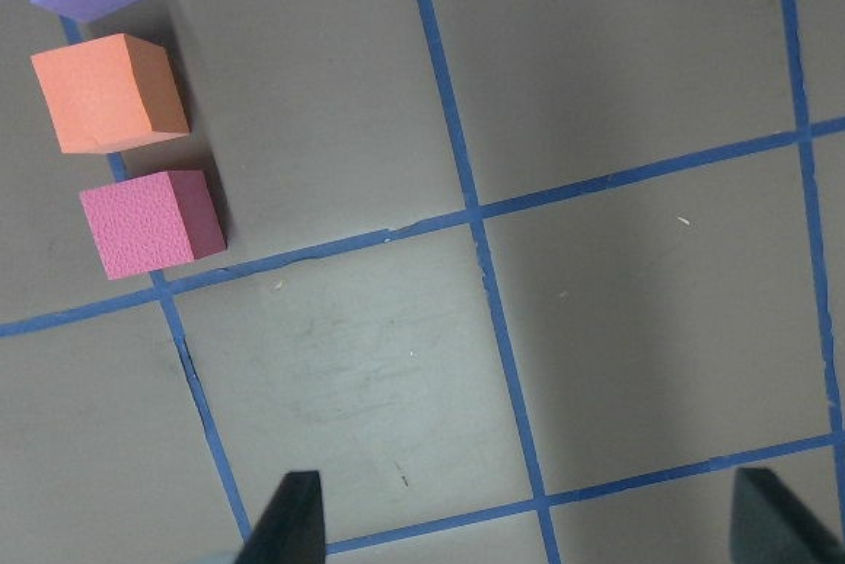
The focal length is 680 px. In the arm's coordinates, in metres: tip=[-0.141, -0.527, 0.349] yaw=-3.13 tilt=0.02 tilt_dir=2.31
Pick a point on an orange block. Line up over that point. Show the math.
Orange block: at (108, 88)
Where the gripper would land: (497, 259)
Gap right in the picture ≈ -0.242 m
Gap up in the picture ≈ 0.119 m
Picture right, in the arm's axes = (cos(yaw), sin(yaw)) = (cos(-3.13), sin(-3.13)) = (-1.000, -0.012)
Picture up, in the arm's axes = (-sin(yaw), cos(yaw)) = (0.012, -1.000)
Move = gap right × picture right + gap up × picture up = -0.242 × (-1.000, -0.012) + 0.119 × (0.012, -1.000) = (0.243, -0.116) m
New position = tip + move = (-0.141, -0.527) + (0.243, -0.116) = (0.102, -0.643) m
Distance to move = √(0.243² + (-0.116)²) = 0.269 m
Lined up to begin with (within 0.02 m)? 0.269 ≥ 0.02, so no
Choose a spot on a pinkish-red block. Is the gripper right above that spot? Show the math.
Pinkish-red block: at (153, 220)
Where the gripper would land: (497, 259)
Gap right in the picture ≈ -0.225 m
Gap up in the picture ≈ 0.037 m
Picture right, in the arm's axes = (cos(yaw), sin(yaw)) = (cos(-3.13), sin(-3.13)) = (-1.000, -0.012)
Picture up, in the arm's axes = (-sin(yaw), cos(yaw)) = (0.012, -1.000)
Move = gap right × picture right + gap up × picture up = -0.225 × (-1.000, -0.012) + 0.037 × (0.012, -1.000) = (0.225, -0.034) m
New position = tip + move = (-0.141, -0.527) + (0.225, -0.034) = (0.084, -0.561) m
Distance to move = √(0.225² + (-0.034)²) = 0.228 m
Lined up (within 0.02 m)? 0.228 ≥ 0.02, so no
